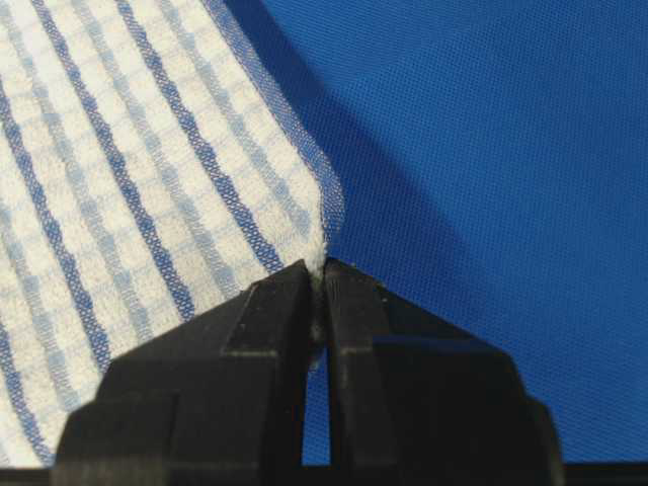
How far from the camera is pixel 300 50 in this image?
23.5cm

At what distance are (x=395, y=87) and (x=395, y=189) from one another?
39mm

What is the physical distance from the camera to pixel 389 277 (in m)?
0.21

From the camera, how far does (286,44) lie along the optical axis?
23.6 cm

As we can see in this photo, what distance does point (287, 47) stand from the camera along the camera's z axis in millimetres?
235

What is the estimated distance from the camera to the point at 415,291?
0.673 ft

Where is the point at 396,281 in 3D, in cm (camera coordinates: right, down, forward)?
(2.4, 0.9, 20.6)

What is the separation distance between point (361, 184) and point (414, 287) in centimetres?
3.8

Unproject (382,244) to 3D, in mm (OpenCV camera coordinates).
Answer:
(20, -3, 210)

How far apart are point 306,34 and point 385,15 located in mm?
30

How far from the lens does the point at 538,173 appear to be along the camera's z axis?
8.65 inches

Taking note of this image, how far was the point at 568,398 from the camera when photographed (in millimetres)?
194

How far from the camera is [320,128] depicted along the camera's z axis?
0.22m

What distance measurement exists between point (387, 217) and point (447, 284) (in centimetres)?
2.9

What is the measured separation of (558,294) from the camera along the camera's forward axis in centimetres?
20.5

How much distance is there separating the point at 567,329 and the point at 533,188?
4.8 cm

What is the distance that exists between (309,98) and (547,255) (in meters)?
0.10

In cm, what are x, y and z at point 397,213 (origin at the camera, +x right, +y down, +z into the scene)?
(2.5, -1.3, 21.4)
